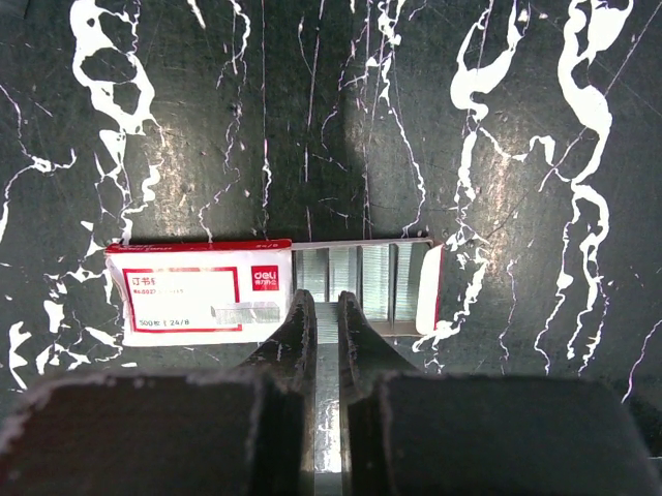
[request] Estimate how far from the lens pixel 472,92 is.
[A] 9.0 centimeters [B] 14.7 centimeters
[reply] B
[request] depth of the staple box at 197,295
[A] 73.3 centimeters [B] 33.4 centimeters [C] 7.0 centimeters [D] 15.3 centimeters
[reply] D
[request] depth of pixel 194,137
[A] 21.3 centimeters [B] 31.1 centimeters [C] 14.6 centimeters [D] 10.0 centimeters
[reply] C
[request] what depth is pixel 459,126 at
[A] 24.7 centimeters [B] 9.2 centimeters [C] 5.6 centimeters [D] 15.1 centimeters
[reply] D
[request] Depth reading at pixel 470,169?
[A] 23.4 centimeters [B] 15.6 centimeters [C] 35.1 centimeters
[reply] B
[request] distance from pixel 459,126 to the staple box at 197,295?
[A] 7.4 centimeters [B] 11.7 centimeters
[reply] B
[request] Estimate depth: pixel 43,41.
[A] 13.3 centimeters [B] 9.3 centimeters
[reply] A
